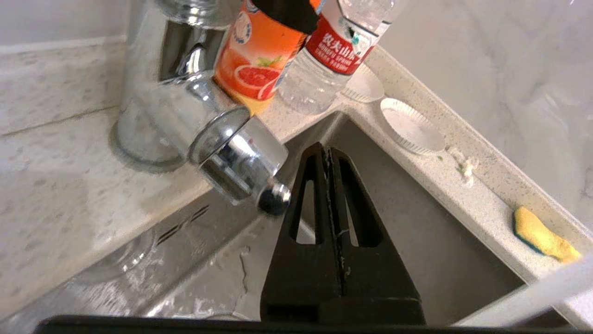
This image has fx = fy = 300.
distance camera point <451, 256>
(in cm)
Somewhere near 42.3 centimetres.
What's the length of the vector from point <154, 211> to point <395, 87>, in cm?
About 39.4 centimetres apart.
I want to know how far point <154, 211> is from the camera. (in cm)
That's 19.7 centimetres.
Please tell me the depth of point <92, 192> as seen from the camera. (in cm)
Around 18.4 centimetres.
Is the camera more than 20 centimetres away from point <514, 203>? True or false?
True
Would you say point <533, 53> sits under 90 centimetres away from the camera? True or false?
True
